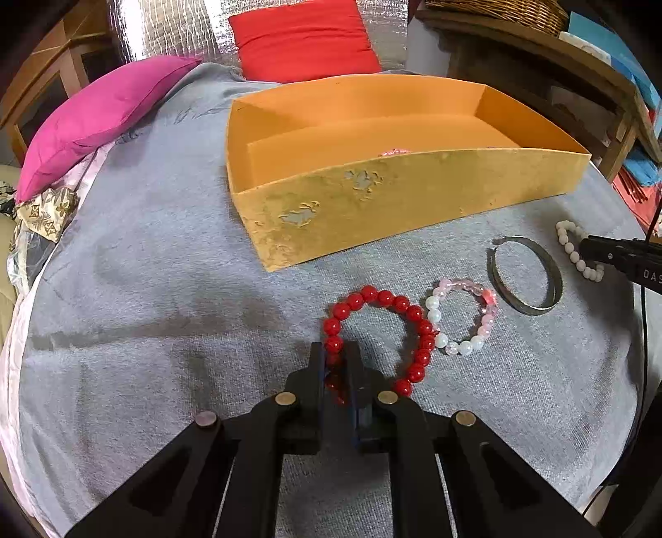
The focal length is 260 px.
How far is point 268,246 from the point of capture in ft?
0.433

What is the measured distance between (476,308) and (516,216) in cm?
10.8

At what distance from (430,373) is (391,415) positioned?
57mm

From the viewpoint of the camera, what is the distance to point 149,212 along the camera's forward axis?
0.205 meters

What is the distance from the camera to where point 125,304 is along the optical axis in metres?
0.149

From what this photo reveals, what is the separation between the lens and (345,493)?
8.7 cm

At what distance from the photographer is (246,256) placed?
165 mm

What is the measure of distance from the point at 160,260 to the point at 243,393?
12.9 centimetres

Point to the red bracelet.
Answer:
(379,337)

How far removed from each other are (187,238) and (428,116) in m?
0.326

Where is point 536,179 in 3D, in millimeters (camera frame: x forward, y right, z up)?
(150, 175, 89)

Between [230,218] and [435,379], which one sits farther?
[230,218]

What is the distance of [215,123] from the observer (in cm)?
31.0

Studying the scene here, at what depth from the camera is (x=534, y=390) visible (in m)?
0.100

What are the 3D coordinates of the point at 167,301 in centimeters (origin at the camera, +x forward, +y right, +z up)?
(14.9, -11.3, -1.2)

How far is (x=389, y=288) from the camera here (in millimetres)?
142

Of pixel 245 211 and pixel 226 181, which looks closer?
pixel 245 211

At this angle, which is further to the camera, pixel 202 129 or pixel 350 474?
pixel 202 129
